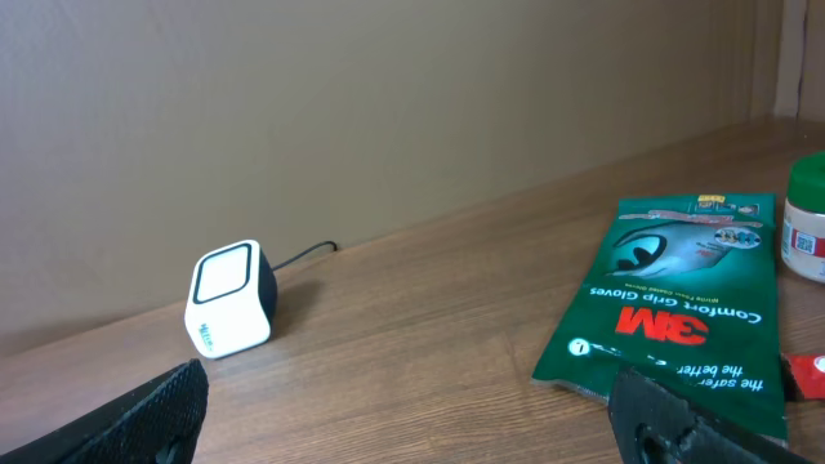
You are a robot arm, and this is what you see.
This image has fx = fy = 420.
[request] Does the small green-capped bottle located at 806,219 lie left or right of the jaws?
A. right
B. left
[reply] A
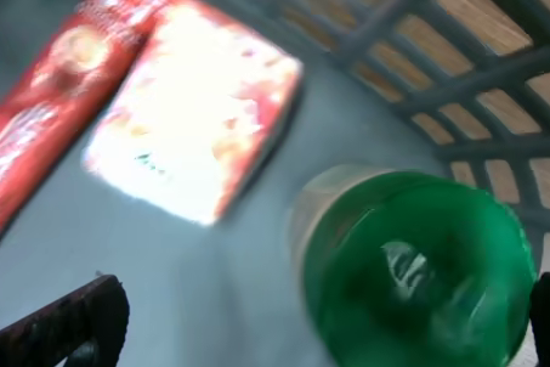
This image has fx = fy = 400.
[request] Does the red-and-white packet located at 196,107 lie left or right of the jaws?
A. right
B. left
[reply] B
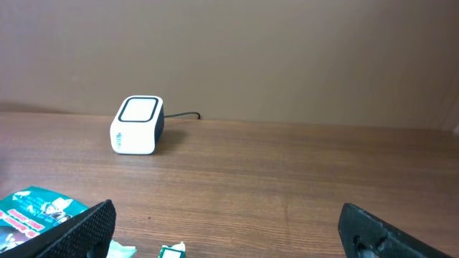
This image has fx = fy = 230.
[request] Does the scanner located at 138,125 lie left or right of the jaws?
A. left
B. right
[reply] A
